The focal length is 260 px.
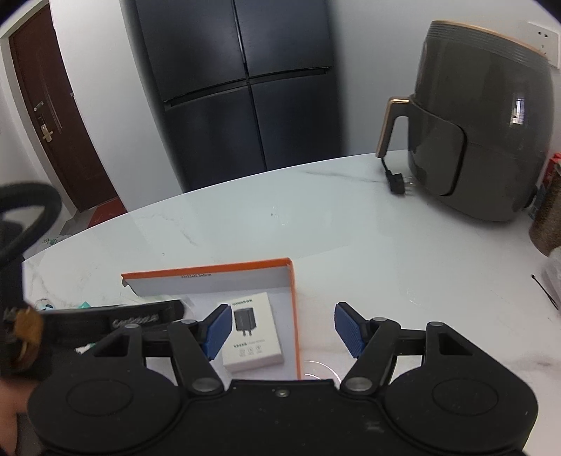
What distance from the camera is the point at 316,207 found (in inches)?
16.36

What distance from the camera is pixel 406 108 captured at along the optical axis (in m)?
0.35

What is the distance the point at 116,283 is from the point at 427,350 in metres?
0.43

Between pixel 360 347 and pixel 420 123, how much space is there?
37.1 cm

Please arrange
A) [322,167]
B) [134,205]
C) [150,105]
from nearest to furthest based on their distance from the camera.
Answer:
1. [322,167]
2. [150,105]
3. [134,205]

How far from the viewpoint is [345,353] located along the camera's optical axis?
9.69 inches

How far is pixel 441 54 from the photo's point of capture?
240 millimetres

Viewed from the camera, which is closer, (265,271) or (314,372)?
(314,372)

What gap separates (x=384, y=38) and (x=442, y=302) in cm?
89.0

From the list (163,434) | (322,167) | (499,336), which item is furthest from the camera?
(322,167)

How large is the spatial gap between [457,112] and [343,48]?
982 millimetres

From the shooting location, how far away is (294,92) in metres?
1.07

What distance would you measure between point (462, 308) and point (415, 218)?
0.17 m

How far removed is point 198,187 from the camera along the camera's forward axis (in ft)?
4.32

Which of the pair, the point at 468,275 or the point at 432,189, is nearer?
the point at 468,275

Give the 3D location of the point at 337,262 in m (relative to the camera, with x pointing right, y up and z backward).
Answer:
(0.069, -0.021, -0.331)

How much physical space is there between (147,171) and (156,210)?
0.82 m

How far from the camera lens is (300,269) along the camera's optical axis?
1.088 ft

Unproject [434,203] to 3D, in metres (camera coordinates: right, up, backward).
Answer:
(0.257, 0.073, -0.385)

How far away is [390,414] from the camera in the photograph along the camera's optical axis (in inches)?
1.73

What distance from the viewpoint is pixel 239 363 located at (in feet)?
0.75

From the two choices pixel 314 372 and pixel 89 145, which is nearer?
pixel 314 372

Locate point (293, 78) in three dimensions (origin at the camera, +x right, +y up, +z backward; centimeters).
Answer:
(5.1, 76.5, -102.2)
